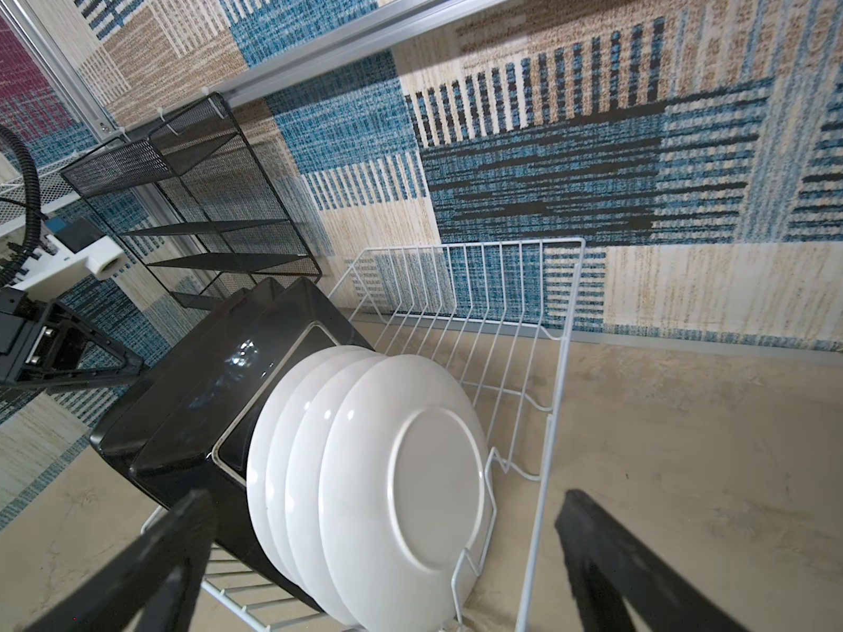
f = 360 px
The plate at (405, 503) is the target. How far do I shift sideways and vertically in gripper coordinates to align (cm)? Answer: 1.2cm right, 14.4cm down.
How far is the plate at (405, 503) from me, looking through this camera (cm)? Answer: 25.9cm.
